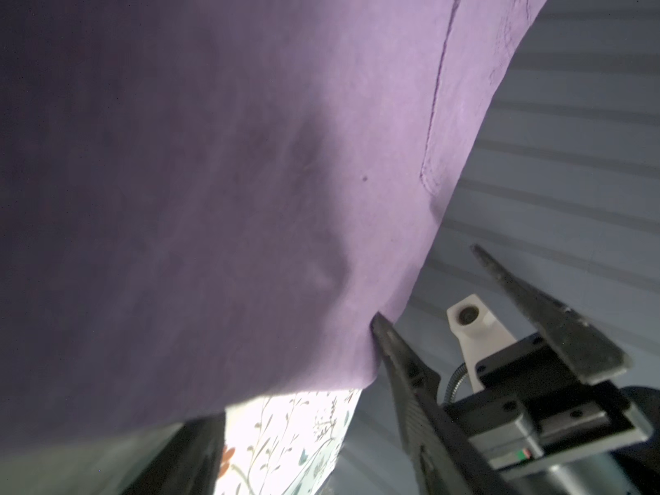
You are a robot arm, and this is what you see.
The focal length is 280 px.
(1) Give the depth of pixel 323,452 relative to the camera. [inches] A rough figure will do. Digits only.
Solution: 10
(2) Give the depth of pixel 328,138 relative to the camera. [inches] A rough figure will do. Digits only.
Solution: 3
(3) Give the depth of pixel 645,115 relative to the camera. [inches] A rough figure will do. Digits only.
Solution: 13
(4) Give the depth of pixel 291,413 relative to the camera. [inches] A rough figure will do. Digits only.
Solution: 6
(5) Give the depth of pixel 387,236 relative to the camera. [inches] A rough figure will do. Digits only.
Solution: 6
